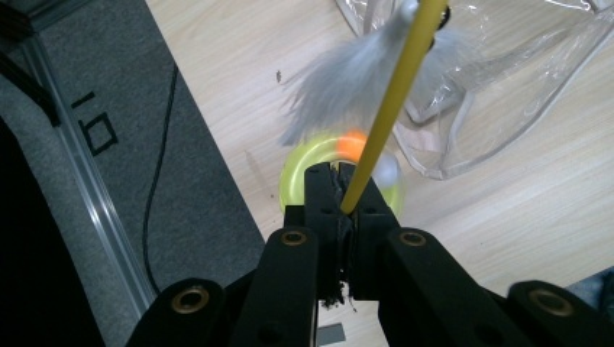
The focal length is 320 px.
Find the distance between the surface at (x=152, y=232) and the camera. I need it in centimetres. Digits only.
108.3
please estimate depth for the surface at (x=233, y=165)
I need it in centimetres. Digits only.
40.4
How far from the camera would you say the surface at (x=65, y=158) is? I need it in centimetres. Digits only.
111.7
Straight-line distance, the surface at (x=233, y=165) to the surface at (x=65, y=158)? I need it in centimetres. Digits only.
105.2
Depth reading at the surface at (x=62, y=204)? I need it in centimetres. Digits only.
111.3
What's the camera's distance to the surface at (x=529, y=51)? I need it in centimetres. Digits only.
36.8
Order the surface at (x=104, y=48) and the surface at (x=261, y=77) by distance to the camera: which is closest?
surface at (x=261, y=77)
